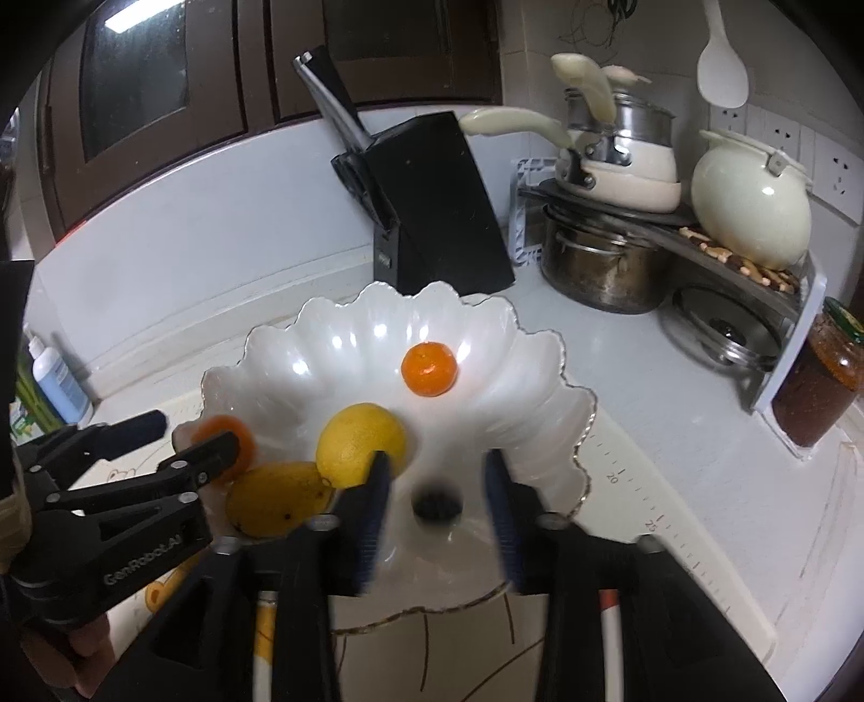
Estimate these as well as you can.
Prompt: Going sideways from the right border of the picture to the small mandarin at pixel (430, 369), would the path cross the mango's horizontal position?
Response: No

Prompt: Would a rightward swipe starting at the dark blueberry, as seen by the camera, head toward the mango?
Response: No

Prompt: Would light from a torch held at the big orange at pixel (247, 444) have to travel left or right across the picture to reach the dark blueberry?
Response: Right

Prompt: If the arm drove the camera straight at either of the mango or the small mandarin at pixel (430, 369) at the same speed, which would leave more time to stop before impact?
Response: The small mandarin

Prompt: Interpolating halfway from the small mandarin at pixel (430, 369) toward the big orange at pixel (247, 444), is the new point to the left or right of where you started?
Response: Left

